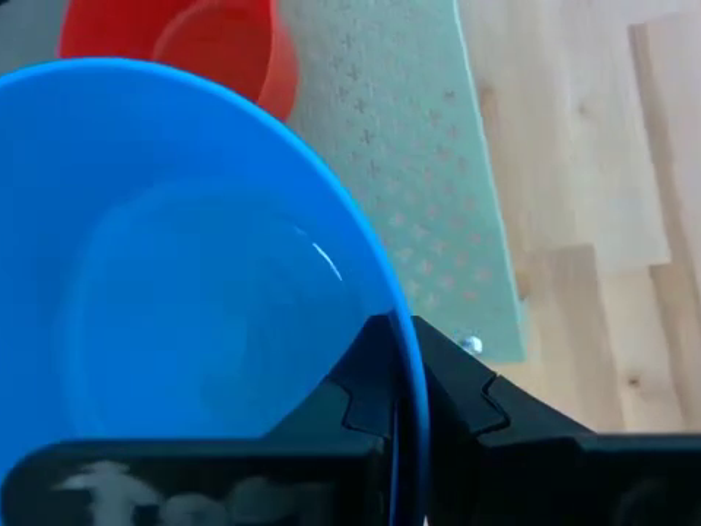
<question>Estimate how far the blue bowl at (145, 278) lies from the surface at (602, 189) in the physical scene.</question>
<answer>28.8 cm</answer>
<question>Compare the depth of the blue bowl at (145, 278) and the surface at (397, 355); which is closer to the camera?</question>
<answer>the surface at (397, 355)</answer>
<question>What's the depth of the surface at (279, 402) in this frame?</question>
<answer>13.5 cm</answer>
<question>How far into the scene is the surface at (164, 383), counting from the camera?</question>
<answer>14.2 cm</answer>
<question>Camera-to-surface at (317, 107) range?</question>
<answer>23.4 cm</answer>
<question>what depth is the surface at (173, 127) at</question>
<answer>11.1 cm</answer>
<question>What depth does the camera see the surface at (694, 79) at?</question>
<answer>28.9 cm</answer>
